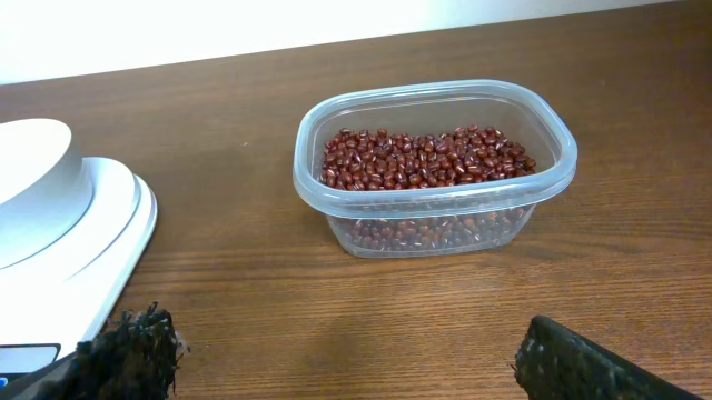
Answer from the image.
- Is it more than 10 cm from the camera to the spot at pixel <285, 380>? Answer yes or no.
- yes
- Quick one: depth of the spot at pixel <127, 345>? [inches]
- 3.0 in
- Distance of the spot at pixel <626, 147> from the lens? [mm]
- 300 mm
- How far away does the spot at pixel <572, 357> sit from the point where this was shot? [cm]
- 7.6 cm
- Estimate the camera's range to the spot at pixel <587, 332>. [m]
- 0.196 m
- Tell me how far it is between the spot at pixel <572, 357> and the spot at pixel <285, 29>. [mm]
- 552 mm
